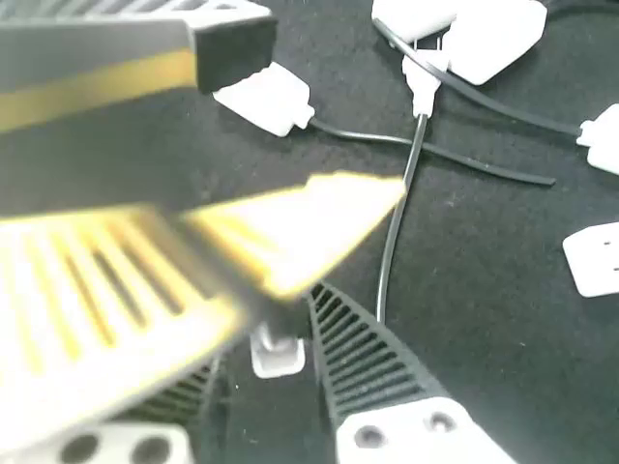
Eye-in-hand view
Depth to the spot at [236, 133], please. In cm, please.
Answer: Approx. 25.1 cm.
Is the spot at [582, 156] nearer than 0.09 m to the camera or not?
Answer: No.
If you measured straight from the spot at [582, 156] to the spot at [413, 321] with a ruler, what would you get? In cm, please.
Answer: Approx. 12.4 cm.
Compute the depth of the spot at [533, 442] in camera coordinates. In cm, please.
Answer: Approx. 19.4 cm.
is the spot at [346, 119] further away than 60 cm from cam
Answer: No.
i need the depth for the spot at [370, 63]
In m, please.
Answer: Approx. 0.256 m.
